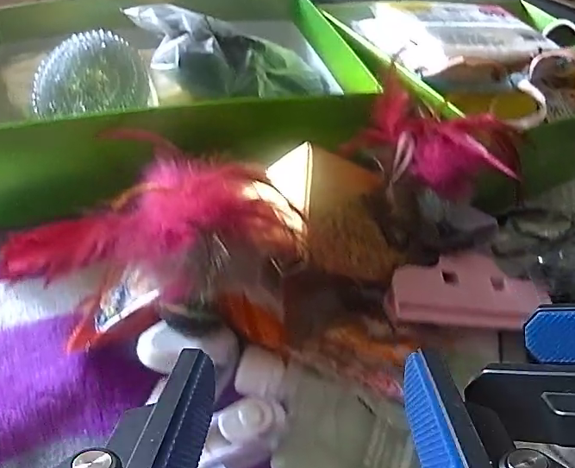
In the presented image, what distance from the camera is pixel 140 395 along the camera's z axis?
23.3 cm

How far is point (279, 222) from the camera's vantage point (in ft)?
0.69

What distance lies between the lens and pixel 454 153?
25.9cm

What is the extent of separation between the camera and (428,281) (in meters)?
0.26

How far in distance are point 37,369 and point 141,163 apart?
127mm

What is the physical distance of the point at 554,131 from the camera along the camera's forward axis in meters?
0.32

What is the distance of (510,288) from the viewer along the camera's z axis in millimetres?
272

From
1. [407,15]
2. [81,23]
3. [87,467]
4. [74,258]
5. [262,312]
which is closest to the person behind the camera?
[87,467]

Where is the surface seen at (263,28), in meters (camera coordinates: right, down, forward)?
(-0.023, -0.182, 0.451)

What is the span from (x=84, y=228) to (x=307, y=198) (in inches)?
3.62

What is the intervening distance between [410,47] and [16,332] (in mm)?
297

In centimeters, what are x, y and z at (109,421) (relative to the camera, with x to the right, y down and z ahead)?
(-8.1, 8.5, 22.3)

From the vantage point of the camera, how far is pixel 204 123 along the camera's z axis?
0.29m

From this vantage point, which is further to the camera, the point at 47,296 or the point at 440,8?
the point at 440,8

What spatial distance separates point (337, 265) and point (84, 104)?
194 millimetres

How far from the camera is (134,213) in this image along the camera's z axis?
0.20m

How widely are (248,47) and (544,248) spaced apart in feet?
0.79

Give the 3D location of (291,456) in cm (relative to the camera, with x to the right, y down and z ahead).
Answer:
(0.1, 9.4, 21.3)

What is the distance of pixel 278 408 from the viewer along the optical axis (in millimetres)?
216

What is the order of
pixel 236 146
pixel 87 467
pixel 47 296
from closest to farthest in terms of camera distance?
pixel 87 467, pixel 47 296, pixel 236 146

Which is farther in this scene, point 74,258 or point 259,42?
point 259,42

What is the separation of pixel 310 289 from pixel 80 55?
0.21 metres

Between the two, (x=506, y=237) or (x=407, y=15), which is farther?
(x=407, y=15)
